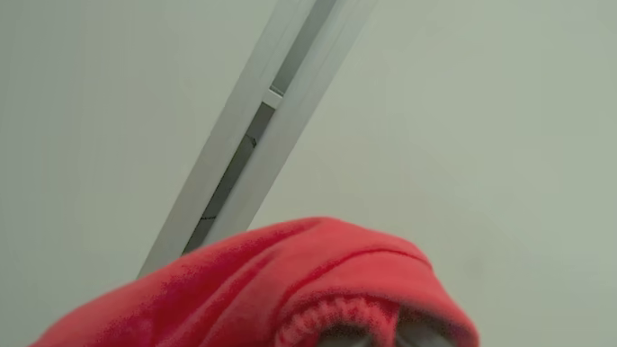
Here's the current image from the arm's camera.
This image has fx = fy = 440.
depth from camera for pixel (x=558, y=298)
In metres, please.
0.770 metres

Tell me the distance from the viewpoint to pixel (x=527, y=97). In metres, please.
0.609 metres

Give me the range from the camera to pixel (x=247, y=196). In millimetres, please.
545 millimetres

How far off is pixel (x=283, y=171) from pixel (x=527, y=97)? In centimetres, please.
36.3 centimetres

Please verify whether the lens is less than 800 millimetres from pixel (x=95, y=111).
yes

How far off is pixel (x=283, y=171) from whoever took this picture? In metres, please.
0.546 metres

